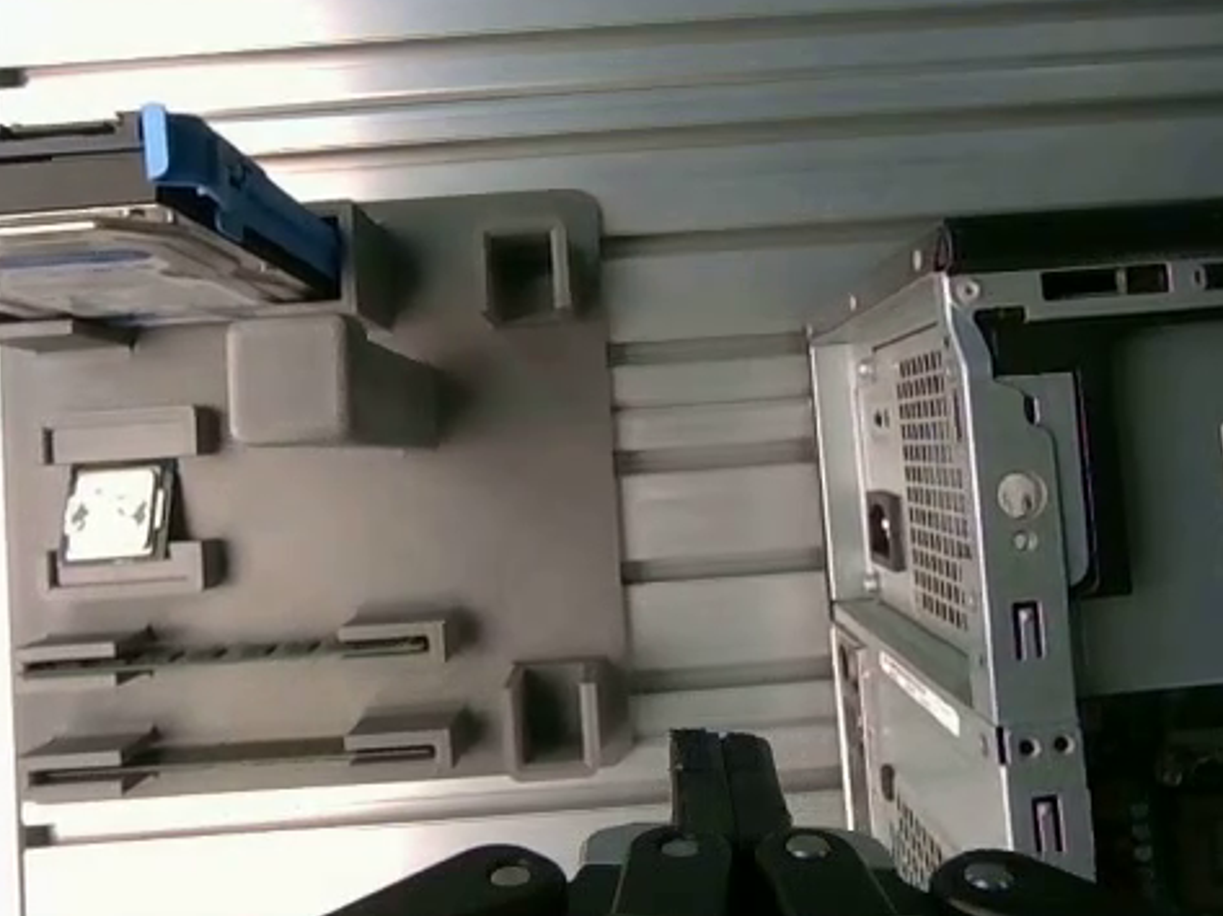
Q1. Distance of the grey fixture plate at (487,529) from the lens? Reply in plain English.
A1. 37 cm.

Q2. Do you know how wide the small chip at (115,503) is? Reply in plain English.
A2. Something like 4 cm.

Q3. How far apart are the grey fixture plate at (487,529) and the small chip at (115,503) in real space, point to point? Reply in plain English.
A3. It comes to 13 cm.

